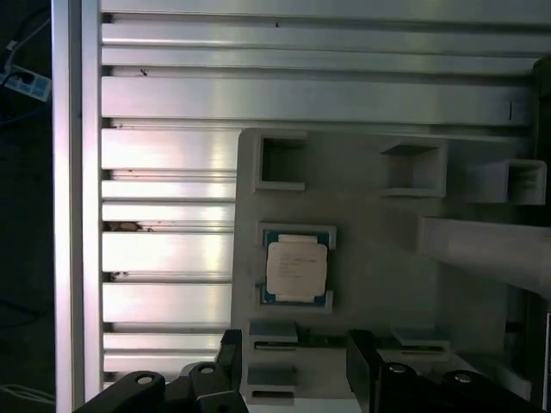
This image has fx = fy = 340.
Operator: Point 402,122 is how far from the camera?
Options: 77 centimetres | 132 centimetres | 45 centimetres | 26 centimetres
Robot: 26 centimetres
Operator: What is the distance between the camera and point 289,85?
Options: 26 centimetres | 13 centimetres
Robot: 26 centimetres
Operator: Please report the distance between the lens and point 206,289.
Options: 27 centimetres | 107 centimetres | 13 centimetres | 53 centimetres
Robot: 27 centimetres
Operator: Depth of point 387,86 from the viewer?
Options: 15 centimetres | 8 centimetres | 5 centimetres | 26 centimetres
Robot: 26 centimetres
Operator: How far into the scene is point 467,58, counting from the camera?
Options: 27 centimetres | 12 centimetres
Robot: 27 centimetres
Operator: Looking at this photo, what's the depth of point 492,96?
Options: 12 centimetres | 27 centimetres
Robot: 27 centimetres
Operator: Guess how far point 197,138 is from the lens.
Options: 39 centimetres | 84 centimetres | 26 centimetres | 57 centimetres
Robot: 26 centimetres
